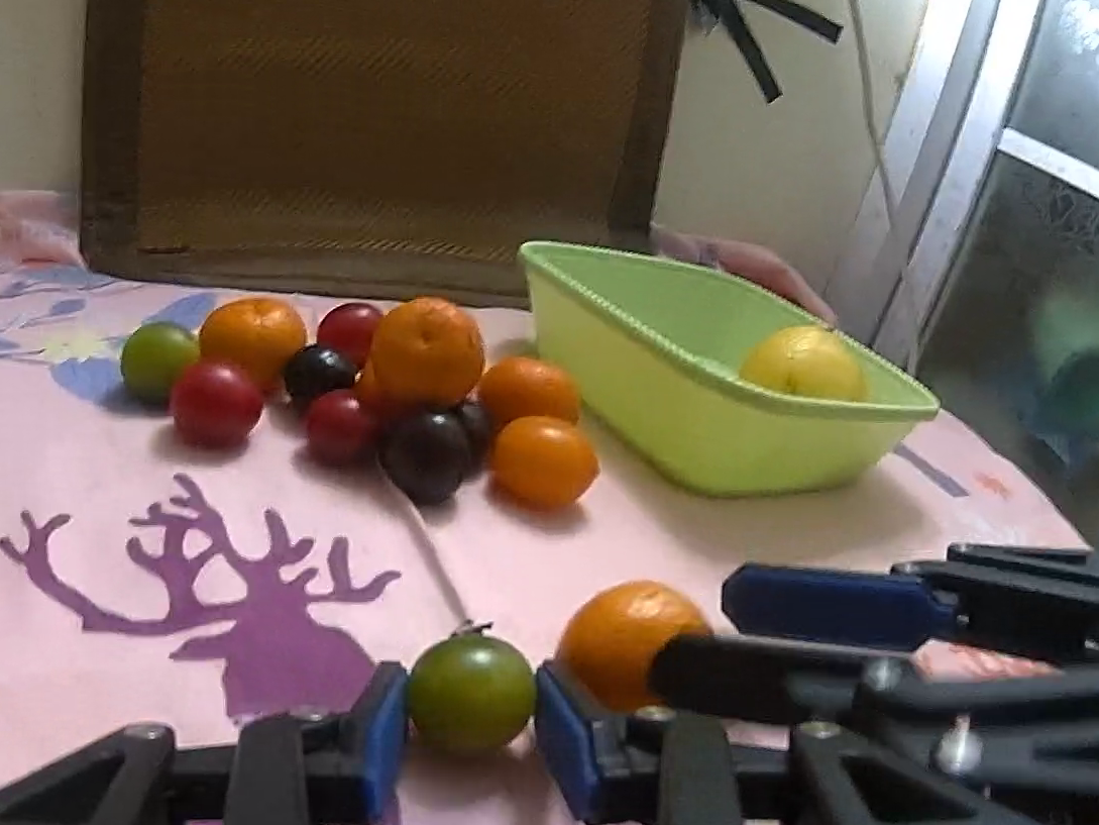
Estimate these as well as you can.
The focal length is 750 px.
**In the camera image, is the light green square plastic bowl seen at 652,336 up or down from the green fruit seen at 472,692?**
up

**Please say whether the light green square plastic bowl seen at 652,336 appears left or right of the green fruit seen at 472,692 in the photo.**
right

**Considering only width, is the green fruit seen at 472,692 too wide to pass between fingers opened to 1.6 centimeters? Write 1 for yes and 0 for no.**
1

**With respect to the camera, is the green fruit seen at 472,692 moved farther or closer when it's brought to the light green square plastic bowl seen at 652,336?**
farther

